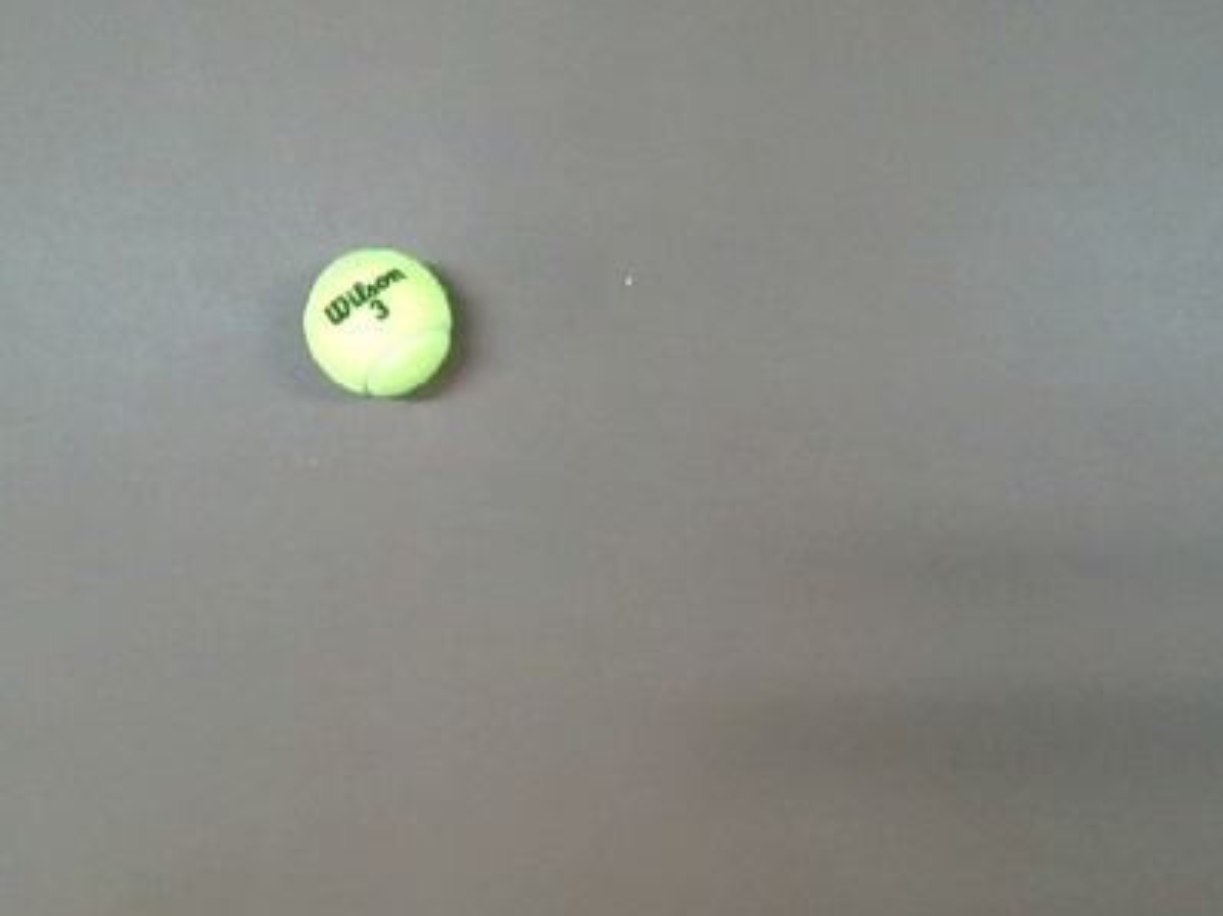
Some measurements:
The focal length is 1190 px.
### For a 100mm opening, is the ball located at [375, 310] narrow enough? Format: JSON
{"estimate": true}

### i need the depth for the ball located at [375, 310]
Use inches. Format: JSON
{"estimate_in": 21.2}

